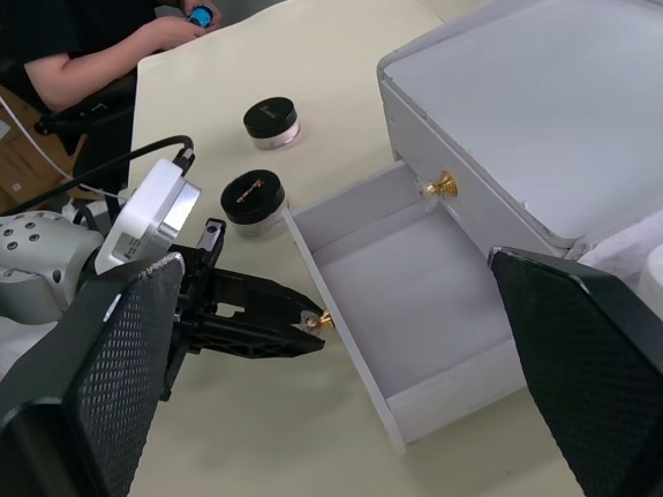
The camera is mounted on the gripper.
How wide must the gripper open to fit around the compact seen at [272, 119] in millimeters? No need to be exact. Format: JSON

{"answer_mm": 48}

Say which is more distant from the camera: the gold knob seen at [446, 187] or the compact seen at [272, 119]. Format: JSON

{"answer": "compact"}

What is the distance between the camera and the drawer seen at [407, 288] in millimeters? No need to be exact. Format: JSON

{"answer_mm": 288}

